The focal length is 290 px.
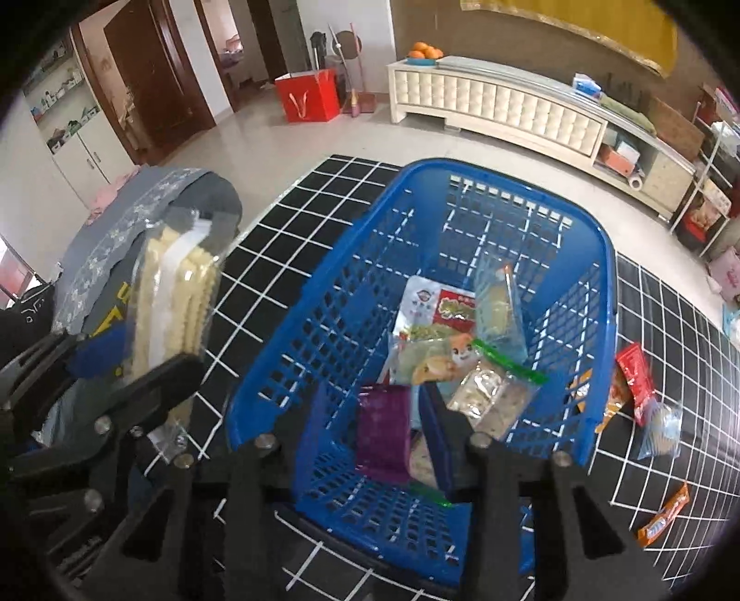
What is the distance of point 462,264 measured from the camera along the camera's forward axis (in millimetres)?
285

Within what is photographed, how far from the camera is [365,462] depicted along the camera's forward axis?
0.20m

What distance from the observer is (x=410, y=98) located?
120.2 cm

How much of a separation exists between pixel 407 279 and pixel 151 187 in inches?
32.21

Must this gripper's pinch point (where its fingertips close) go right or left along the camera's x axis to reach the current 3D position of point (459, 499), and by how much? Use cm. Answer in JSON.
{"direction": "right", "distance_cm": 2.3}

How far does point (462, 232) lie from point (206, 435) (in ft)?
1.08

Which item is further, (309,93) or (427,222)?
(309,93)

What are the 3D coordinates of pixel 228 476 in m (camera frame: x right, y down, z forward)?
(-0.040, 0.046, 0.062)

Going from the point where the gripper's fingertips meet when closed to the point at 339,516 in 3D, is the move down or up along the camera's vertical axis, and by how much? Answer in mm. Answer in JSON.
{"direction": "down", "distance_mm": 55}

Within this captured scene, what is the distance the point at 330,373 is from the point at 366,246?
9.8 cm

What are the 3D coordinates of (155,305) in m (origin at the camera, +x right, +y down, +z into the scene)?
(-0.085, -0.003, 0.088)

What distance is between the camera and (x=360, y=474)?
0.19 meters

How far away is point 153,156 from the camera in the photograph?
78.69 inches

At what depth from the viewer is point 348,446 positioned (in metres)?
0.23

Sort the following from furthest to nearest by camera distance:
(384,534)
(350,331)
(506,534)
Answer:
(350,331) > (384,534) > (506,534)

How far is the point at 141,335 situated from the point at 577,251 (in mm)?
287

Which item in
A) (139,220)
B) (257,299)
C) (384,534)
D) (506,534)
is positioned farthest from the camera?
(139,220)

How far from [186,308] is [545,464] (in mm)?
128

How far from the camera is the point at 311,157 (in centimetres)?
127.7

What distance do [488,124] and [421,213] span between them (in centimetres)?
135.8

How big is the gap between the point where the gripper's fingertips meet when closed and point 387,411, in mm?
74

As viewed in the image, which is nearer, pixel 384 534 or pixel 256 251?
pixel 384 534

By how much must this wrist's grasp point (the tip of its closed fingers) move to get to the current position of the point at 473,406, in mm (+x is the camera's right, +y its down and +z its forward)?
(67, 25, 44)

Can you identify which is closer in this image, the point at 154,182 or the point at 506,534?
the point at 506,534

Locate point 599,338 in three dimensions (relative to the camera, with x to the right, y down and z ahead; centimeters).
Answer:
(13.3, 1.4, 12.5)

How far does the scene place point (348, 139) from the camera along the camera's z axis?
4.365ft

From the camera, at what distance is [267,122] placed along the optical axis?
1.69 m
